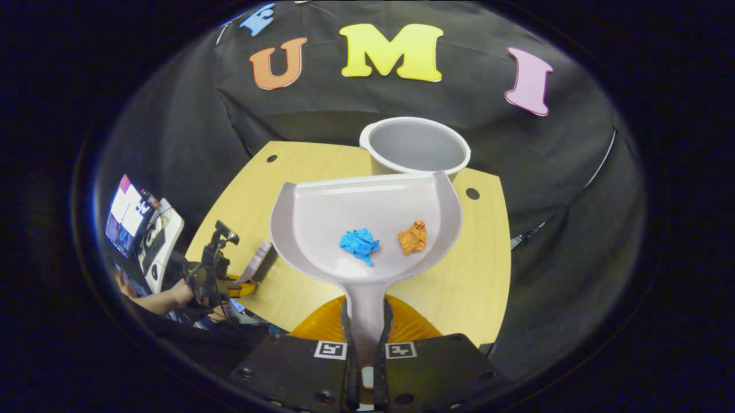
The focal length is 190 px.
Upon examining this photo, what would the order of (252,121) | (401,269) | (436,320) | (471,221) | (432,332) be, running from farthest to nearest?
1. (252,121)
2. (471,221)
3. (436,320)
4. (401,269)
5. (432,332)

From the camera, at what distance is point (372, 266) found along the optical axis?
15.9 cm

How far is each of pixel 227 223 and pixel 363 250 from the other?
582mm

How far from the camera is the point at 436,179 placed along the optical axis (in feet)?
0.636

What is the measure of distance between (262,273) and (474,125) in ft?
2.636

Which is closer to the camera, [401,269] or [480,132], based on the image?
[401,269]

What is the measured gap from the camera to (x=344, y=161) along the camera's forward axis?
0.626 meters

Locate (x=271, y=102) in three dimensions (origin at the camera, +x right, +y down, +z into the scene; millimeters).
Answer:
(-414, -527, 572)

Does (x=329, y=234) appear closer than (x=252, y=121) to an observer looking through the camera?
Yes

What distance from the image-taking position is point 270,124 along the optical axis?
0.690 meters

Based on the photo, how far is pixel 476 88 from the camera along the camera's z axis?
34.9 cm

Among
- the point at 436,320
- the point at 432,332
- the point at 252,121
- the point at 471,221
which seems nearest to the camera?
the point at 432,332

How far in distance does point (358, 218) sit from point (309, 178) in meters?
0.453

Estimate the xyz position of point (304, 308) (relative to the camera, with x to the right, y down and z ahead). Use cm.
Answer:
(-14.5, 24.9, 34.0)

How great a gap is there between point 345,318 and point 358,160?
0.596 m

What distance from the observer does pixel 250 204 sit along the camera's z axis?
530 mm

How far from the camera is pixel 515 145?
44.0 cm

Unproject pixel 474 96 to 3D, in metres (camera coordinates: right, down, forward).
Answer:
(0.317, -0.391, 0.376)

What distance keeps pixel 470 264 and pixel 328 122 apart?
721mm

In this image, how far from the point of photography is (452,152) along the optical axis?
0.377 m

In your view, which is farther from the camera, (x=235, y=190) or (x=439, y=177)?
(x=235, y=190)

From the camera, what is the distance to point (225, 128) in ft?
2.133

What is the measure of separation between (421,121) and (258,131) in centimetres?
81.2
